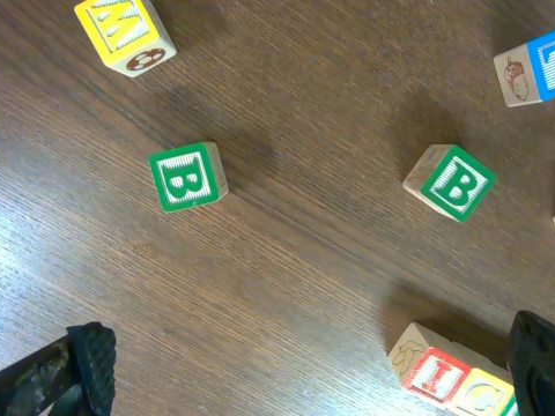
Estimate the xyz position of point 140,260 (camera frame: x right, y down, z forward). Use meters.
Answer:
(-0.082, 0.032, 0.230)

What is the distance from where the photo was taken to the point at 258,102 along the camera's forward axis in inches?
8.36

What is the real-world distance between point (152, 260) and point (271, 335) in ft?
0.283

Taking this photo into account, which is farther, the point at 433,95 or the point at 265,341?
the point at 265,341

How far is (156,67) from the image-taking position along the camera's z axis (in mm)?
211

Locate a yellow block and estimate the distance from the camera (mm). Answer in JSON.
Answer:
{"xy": [124, 29], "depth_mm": 179}

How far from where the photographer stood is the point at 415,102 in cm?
21.0

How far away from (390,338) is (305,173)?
11.7cm

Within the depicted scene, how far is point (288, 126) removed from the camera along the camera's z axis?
0.702ft

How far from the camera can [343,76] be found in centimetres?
20.9

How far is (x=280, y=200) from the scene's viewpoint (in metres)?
0.221

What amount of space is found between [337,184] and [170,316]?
0.426ft

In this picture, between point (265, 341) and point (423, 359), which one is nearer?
point (423, 359)

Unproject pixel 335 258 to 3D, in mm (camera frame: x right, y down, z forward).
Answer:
(35, 30, 226)

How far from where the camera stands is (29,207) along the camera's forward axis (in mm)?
226

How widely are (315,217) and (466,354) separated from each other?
0.124m

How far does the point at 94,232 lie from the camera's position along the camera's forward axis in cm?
22.8
